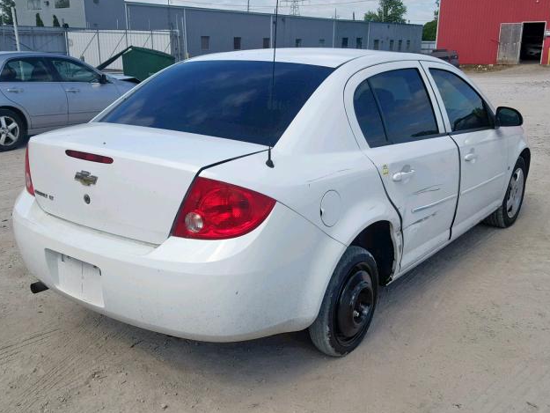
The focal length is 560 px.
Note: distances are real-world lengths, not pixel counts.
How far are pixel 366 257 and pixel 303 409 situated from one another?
88 cm

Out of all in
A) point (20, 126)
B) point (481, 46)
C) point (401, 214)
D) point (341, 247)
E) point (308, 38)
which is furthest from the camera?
point (308, 38)

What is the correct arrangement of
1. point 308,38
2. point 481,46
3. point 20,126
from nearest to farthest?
point 20,126
point 481,46
point 308,38

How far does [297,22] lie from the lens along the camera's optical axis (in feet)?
154

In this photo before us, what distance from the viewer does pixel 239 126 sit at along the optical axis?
2902 millimetres

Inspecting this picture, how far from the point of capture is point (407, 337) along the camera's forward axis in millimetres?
3299

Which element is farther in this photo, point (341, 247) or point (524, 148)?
point (524, 148)

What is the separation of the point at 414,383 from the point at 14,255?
3237 mm

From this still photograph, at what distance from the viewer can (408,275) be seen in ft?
13.8

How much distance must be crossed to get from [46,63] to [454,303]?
7.93m

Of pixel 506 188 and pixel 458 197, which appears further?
pixel 506 188

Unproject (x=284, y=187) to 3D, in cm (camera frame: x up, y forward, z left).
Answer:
(9, 251, -4)

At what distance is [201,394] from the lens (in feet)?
9.06

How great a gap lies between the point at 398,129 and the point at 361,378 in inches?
57.9

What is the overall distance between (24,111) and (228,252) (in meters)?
7.54

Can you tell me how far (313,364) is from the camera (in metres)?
3.04

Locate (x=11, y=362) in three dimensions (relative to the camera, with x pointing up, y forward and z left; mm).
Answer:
(-841, 3013, 1421)

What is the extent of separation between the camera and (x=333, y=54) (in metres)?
3.44

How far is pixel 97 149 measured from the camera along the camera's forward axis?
2.69m

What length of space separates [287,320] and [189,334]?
1.50 feet

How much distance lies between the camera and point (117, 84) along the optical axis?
1007 cm

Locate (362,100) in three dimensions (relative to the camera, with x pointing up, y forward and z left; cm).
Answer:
(60, 315, -49)

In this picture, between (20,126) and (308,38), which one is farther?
(308,38)
